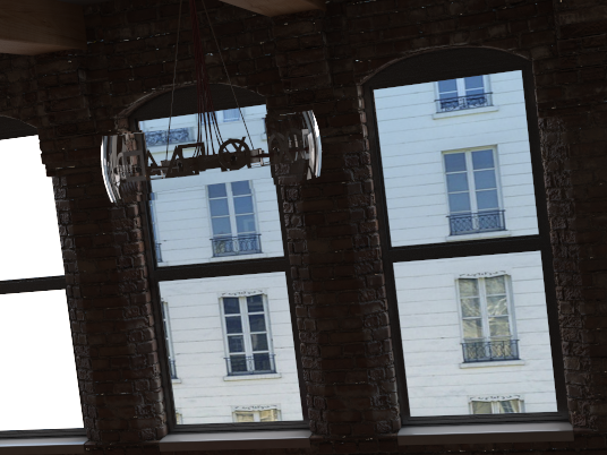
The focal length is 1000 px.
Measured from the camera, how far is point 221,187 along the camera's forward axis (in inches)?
130

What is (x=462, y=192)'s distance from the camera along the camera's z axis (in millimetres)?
5799

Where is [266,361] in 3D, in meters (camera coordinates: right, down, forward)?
(-0.23, 0.82, 6.14)

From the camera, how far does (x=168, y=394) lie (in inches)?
248

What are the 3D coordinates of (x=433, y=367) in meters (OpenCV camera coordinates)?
(0.75, 0.81, 5.93)

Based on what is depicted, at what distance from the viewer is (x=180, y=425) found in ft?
20.7

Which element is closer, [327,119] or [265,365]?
[327,119]

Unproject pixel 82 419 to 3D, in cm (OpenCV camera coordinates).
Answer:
(-144, 125, 646)

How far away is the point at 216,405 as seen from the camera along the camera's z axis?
20.5 ft

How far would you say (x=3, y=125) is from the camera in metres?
6.32

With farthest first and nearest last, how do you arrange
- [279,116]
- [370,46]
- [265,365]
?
[265,365], [370,46], [279,116]

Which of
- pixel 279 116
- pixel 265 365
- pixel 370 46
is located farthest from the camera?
pixel 265 365

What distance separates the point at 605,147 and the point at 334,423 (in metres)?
2.16

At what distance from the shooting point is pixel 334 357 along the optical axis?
588cm

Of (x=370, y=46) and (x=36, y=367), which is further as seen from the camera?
(x=36, y=367)

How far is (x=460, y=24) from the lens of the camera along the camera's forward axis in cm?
545

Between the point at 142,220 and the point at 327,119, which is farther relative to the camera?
the point at 142,220

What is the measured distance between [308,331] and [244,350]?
48cm

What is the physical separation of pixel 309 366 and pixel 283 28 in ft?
6.46

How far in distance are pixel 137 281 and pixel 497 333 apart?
84.9 inches

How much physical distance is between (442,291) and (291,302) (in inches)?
35.0

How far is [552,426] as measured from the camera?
18.8 ft

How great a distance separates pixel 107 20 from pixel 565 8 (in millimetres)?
2586
